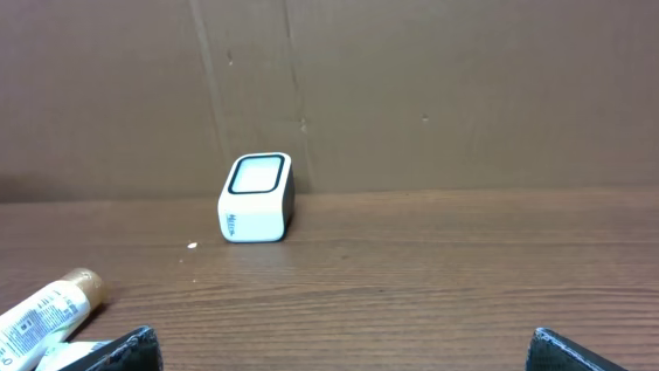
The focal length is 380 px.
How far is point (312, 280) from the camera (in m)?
0.43
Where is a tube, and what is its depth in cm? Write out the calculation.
Location: (11, 343)
Edges: (7, 312), (43, 354)
Span in pixels = √((43 - 7)² + (354 - 312)²) = 55 px
Real span ≈ 4.9 cm
Depth = focal length × real span / span in pixels = 380 × 4.9 / 55 = 33.9 cm
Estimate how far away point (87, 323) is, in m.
0.40
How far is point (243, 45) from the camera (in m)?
0.58
